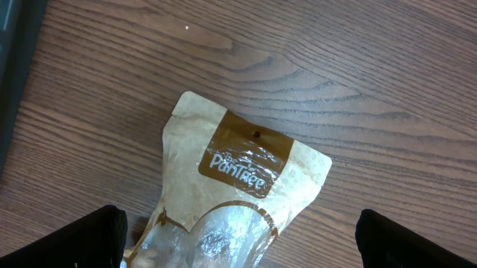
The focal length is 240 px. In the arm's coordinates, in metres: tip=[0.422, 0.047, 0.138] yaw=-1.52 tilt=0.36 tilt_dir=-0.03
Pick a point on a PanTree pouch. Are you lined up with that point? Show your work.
PanTree pouch: at (244, 175)
Where the gripper would land: (234, 159)
Gap right in the image ~ 0.008 m
Gap up in the image ~ -0.015 m
Image right, in the arm's axes = (cos(yaw), sin(yaw)) = (cos(-1.52), sin(-1.52)) = (0.051, -0.999)
Image up, in the arm's axes = (-sin(yaw), cos(yaw)) = (0.999, 0.051)
Move = gap right * image right + gap up * image up = 0.008 * (0.051, -0.999) + (-0.015) * (0.999, 0.051) = (-0.015, -0.009) m
Goal = tip + move = (0.422, 0.047) + (-0.015, -0.009) = (0.407, 0.038) m
Length of the move = sqrt((-0.015)**2 + (-0.009)**2) = 0.017 m
Lined up (within 0.02 m)? 0.017 < 0.02, so yes
